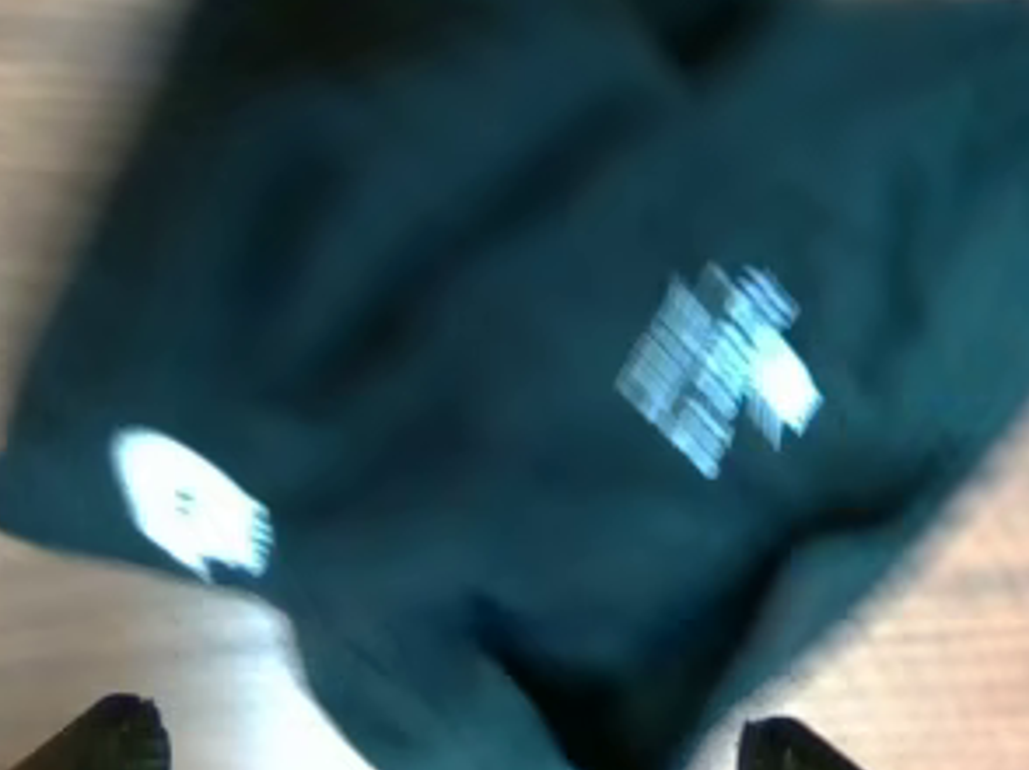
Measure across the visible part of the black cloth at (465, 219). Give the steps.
Actual span ≈ 16.1 cm
Edge pixels: (186, 24), (918, 536)
Span in the image = √((918 - 186)² + (536 - 24)²) = 893 px
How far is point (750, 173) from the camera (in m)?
0.17
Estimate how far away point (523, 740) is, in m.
0.21
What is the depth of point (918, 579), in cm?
26.2
